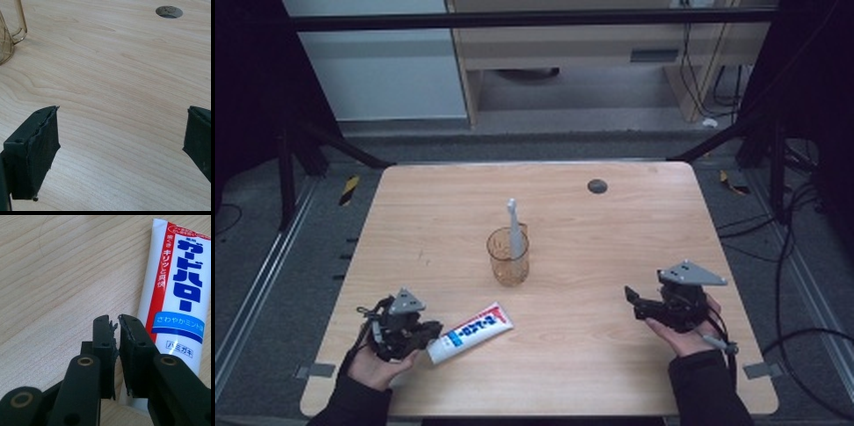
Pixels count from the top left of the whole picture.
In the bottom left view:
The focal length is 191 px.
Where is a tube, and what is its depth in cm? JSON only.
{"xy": [177, 290], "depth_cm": 12.4}
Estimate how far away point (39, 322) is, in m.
0.14
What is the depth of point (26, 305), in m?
0.14
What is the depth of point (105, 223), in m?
0.17
